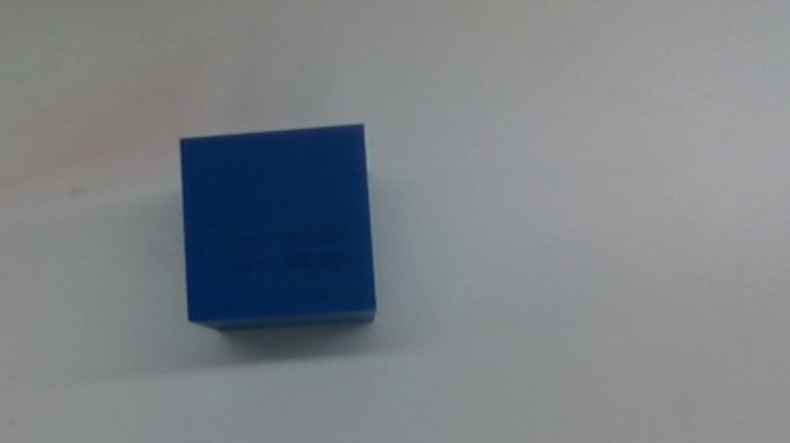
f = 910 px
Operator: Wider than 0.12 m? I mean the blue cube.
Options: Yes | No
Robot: No
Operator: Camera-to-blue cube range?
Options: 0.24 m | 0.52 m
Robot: 0.24 m
